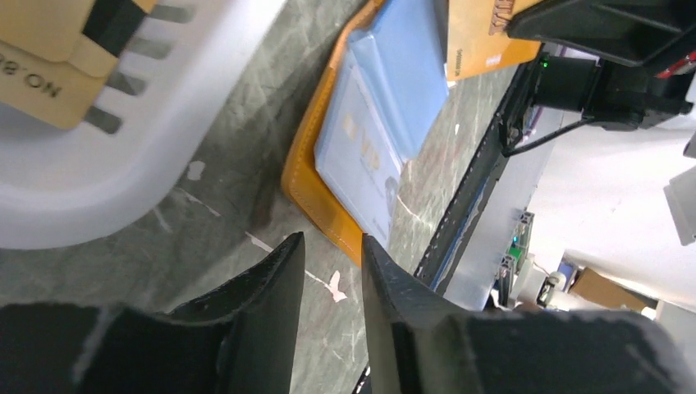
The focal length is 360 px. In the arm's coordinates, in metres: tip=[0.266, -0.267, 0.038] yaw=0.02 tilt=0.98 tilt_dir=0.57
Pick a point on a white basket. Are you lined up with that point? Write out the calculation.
White basket: at (85, 176)
Where the gripper would land if lowered straight down: (283, 219)
Gap right in the image ≈ -0.080 m
Gap up in the image ≈ 0.056 m
Image right, in the arm's axes = (cos(yaw), sin(yaw)) = (cos(0.02), sin(0.02)) = (1.000, 0.020)
Image up, in the arm's axes = (-sin(yaw), cos(yaw)) = (-0.020, 1.000)
Move = gap right × image right + gap up × image up = -0.080 × (1.000, 0.020) + 0.056 × (-0.020, 1.000) = (-0.081, 0.054) m
Goal = tip + move = (0.266, -0.267) + (-0.081, 0.054) = (0.185, -0.213) m
Length of the move = √((-0.081)² + 0.054²) = 0.097 m
Lined up (within 0.02 m)? 0.097 ≥ 0.02, so no
